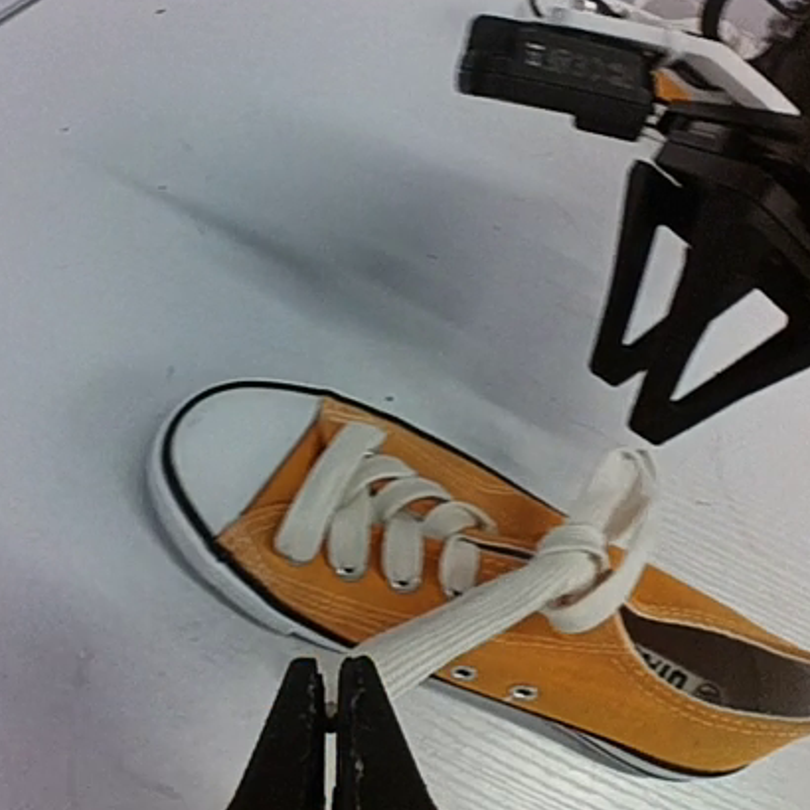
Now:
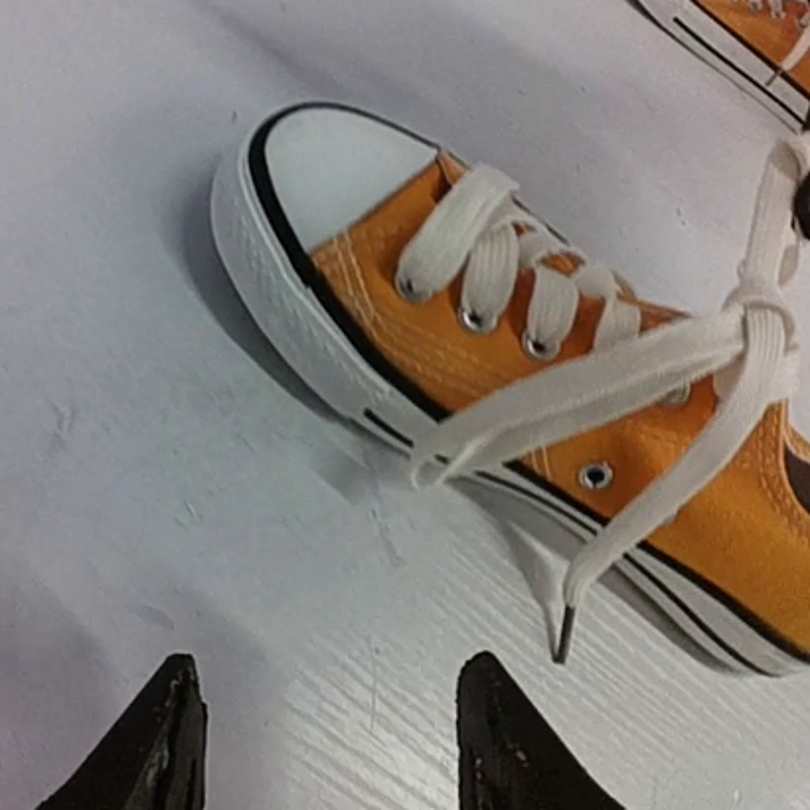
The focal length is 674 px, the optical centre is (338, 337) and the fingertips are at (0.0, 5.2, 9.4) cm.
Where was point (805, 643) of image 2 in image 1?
[691, 764]
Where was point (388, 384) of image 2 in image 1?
[296, 622]
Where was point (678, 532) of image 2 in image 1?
[542, 703]
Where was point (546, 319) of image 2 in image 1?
[398, 565]
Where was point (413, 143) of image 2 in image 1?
[304, 398]
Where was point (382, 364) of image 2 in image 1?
[290, 612]
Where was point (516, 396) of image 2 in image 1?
[390, 638]
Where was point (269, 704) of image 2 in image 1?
out of view
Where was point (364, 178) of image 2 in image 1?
[254, 459]
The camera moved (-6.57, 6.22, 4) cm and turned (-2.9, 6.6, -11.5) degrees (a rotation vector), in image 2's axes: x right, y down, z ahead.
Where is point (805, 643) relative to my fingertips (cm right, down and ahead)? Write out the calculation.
In image 1: (691, 764)
Lens distortion: too large to triangulate
Depth ≈ 14.4 cm
Right of the camera ≈ 13.1 cm
Down from the camera ≈ 8.6 cm
From the fingertips = (right, down, depth) - fingertips = (13.1, 8.6, 14.4) - (0.0, 5.2, 9.4) = (13.1, 3.4, 5.0) cm
If I closed now, would that point be between the fingertips? no
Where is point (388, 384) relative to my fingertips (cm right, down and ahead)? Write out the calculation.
In image 1: (296, 622)
Lens distortion: large, but it has little effect on this depth
Without the rotation = (296, 622) rotated by (2.9, -6.6, 11.5) degrees = (166, 566)
Disparity in x = 166 - 388 = -222 px
Pixels from centre = 166 - 338 = -172 px
Depth = (focal length · move right - pixels from centre · move ahead) / disparity = (674 · (-6.57) - (-172) · 4) / (-222) = (-4428.18 - (-688)) / (-222) = -3740.18 / (-222) = 16.8 cm
Right of the camera = (x - centre x) · depth / focal length = (388 - 338) · 16.8 / 674 = 1.2 cm
Down from the camera = (y - centre y) · depth / focal length = (384 - 337) · 16.8 / 674 = 1.2 cm
From the fingertips = (right, down, depth) - fingertips = (1.2, 1.2, 16.8) - (0.0, 5.2, 9.4) = (1.2, -4.0, 7.4) cm
If I closed now, would that point be between the fingertips? no
